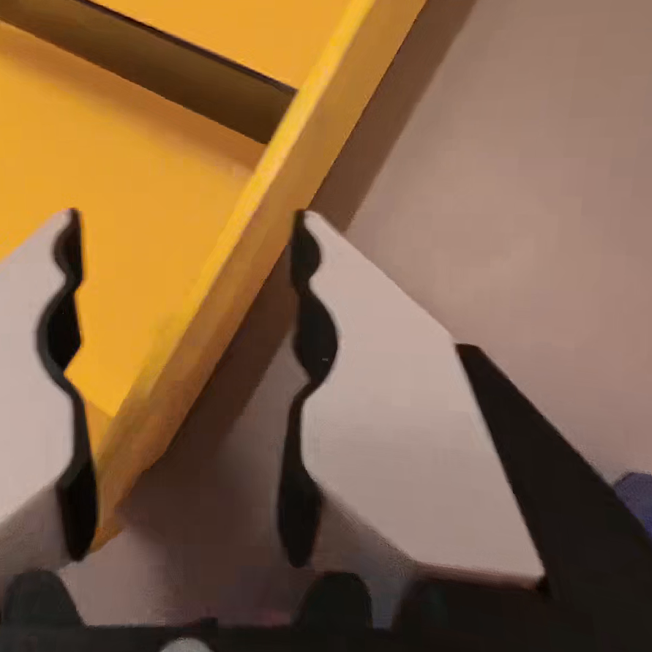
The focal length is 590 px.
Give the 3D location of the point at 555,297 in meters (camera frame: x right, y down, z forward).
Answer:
(0.074, -0.012, 0.227)

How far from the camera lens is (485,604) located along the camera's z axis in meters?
0.067

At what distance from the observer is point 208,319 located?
15.6cm

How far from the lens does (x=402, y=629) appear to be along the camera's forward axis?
7.4 centimetres

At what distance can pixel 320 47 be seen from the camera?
0.758 ft

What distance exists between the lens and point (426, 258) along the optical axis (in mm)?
232

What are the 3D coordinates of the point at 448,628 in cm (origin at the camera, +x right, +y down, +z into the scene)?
(1.0, 2.9, 6.5)

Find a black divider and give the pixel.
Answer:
(93,28)

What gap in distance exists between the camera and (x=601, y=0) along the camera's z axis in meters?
0.229

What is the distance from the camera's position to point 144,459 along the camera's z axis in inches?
7.35

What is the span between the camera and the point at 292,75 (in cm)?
23.2
